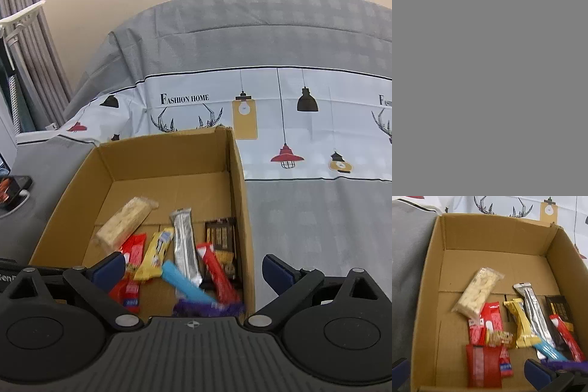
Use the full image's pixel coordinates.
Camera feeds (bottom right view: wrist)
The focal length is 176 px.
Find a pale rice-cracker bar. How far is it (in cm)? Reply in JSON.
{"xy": [478, 293], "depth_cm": 30.2}
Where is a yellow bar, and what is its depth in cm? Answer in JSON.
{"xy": [522, 325], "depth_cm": 26.3}
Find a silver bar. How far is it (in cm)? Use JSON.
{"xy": [535, 310], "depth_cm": 31.2}
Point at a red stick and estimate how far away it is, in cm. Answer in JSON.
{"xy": [567, 338], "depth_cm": 27.2}
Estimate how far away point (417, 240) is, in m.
0.27
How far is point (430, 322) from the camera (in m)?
0.26
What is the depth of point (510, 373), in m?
0.26
